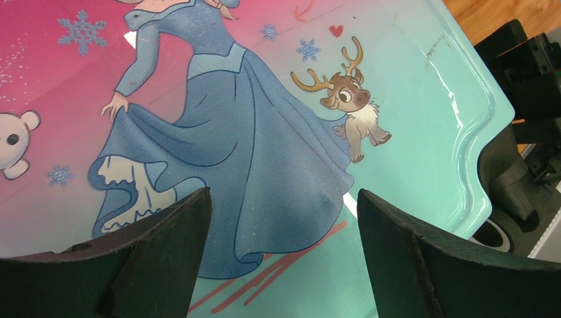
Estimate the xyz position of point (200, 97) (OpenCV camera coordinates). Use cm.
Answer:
(-4.8, -3.6, 16.0)

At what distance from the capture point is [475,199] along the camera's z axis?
194 mm

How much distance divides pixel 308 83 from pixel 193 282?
126 mm

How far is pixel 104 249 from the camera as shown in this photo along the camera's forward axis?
72 millimetres

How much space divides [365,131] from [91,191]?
15.6cm

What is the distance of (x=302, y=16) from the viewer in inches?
7.11

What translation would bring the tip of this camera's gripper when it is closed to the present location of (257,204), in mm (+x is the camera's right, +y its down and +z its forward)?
(-15, 6, 10)

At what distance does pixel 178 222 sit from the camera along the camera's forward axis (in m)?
0.104

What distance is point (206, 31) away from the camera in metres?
0.165

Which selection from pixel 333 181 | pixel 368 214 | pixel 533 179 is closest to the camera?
pixel 368 214

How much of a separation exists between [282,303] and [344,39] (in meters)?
0.165

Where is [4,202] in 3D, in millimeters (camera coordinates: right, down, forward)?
(-130, 19, 131)

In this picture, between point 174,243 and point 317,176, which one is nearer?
point 174,243

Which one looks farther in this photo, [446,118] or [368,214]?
[446,118]

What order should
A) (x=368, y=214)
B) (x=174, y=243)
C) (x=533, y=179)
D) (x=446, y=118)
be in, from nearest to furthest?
1. (x=174, y=243)
2. (x=368, y=214)
3. (x=446, y=118)
4. (x=533, y=179)

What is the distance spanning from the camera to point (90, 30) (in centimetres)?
15.0

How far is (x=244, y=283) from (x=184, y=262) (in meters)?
0.052

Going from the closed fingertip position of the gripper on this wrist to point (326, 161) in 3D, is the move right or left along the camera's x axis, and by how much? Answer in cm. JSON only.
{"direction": "right", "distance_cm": 2.6}

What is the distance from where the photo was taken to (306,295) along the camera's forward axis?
0.158 meters

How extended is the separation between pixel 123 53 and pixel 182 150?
61 millimetres

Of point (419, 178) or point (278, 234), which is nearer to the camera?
point (278, 234)

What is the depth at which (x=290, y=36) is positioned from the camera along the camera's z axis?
0.177m

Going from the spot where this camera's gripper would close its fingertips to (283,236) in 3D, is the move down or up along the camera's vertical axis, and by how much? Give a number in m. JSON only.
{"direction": "down", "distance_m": 0.024}

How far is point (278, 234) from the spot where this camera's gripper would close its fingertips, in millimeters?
25

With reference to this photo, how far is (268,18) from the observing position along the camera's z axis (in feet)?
0.576

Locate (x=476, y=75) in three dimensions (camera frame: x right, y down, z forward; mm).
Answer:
(140, -63, 207)

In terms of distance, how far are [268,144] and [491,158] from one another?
16.4 cm
